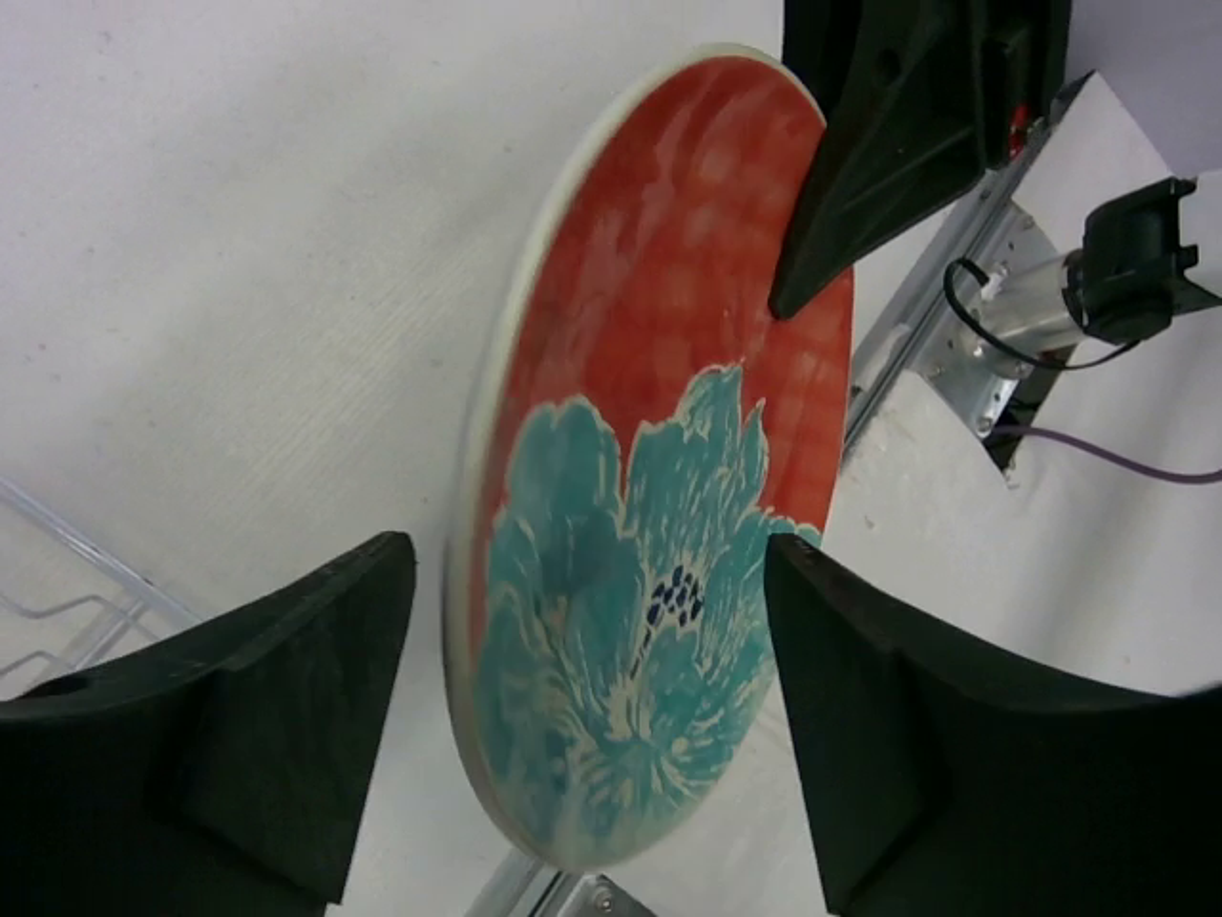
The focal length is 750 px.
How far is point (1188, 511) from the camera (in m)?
0.68
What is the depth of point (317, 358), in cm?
39.8
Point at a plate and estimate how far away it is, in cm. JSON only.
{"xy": [655, 425], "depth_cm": 20.6}
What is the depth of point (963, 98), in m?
0.21
